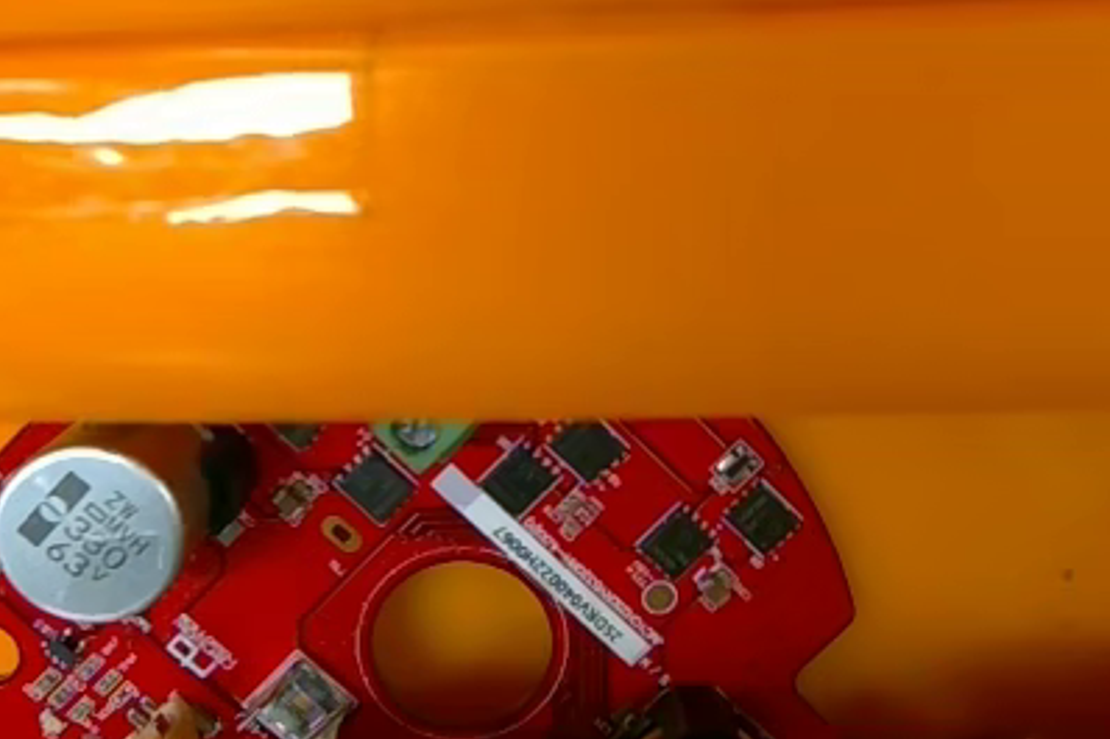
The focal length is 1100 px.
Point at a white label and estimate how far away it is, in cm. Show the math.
Pixel: (511, 539)
Edge pixels: (439, 472), (641, 656)
Size in the image = √((641 − 439)² + (656 − 472)²) = 273 px
Physical size ≈ 2.8 cm
Distance from the camera = focal length × physical size ÷ size in the image = 1100 × 2.8 ÷ 273 = 11.3 cm
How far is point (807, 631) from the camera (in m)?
0.111
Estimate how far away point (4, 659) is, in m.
0.114
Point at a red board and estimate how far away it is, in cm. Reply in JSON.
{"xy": [238, 614], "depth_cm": 10.7}
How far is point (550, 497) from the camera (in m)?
0.107
